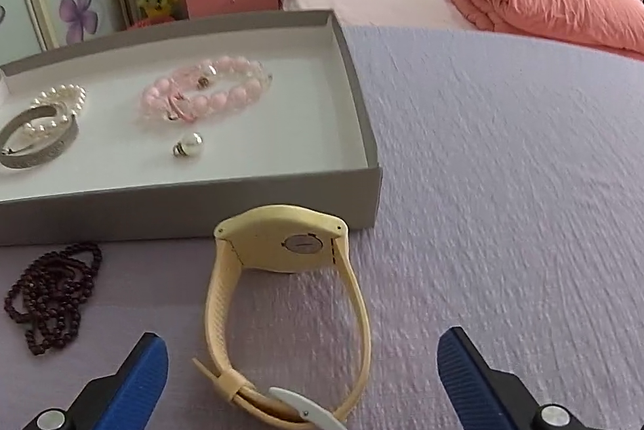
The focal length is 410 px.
the cream-yellow watch located at (x=277, y=237), width
A. 1.3 centimetres
B. 2.6 centimetres
C. 5.4 centimetres
D. 11.1 centimetres
C.
Who's farther from the camera here, the purple cloth located at (x=608, y=241) or the cream-yellow watch located at (x=277, y=237)?
A. the purple cloth
B. the cream-yellow watch
A.
Compute the norm of the vector from the cream-yellow watch located at (x=277, y=237) to the purple cloth located at (x=608, y=241).
A. 4.2 centimetres
B. 16.9 centimetres
C. 33.9 centimetres
D. 8.4 centimetres
B.
How far is the yellowish watch strap located at (x=237, y=389) from where the picture was taken?
A. 7.8 centimetres
B. 11.2 centimetres
B.
